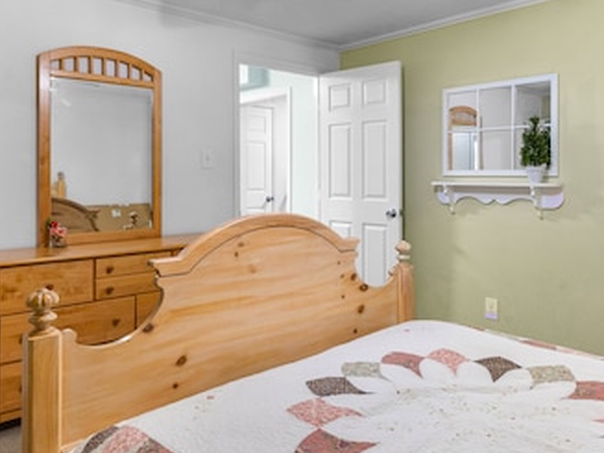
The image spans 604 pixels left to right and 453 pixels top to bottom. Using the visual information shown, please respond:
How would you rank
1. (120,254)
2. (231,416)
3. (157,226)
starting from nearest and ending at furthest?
(231,416), (120,254), (157,226)

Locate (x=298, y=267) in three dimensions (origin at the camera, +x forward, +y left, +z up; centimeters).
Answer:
(191, 1, -14)

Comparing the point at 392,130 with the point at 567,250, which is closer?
the point at 567,250

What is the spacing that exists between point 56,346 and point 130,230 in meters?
1.98

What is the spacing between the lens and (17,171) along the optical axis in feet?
9.54

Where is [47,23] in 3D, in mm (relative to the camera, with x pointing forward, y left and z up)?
(2924, 1388, 1122)

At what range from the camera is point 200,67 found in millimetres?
3525

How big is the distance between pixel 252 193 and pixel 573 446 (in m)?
4.73

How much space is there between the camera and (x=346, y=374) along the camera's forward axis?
1.54 m

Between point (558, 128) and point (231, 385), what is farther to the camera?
point (558, 128)

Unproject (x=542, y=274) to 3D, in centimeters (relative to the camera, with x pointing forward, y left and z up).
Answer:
(315, -145, -28)

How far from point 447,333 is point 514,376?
0.37 m

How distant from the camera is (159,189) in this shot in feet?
11.1

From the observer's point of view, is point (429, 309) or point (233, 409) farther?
point (429, 309)

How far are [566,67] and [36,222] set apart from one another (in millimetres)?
3097

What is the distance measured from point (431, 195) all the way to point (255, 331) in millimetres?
2285

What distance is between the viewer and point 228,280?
1717 millimetres

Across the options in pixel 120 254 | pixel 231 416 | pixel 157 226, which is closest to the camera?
pixel 231 416

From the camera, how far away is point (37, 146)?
9.66 ft

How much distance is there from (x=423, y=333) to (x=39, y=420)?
1158 mm

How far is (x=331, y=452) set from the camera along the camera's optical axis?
1127 millimetres

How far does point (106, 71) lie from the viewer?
10.3 feet

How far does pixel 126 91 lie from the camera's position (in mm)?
3219
